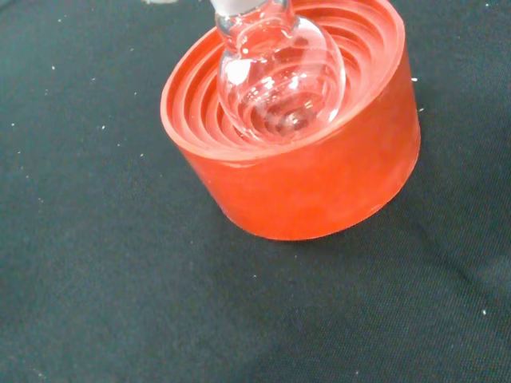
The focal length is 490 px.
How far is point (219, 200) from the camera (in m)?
0.193
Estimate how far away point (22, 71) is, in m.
0.354
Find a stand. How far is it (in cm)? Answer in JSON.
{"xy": [319, 175], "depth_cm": 15.9}
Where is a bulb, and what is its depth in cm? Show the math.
Pixel: (280, 80)
Edges: (218, 74), (343, 66)
Apparent size = √((343 − 218)² + (74 − 66)²) = 125 px
Actual size ≈ 4.6 cm
Depth = focal length × actual size ÷ apparent size = 490 × 4.6 ÷ 125 = 18.0 cm
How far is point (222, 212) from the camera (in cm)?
21.3
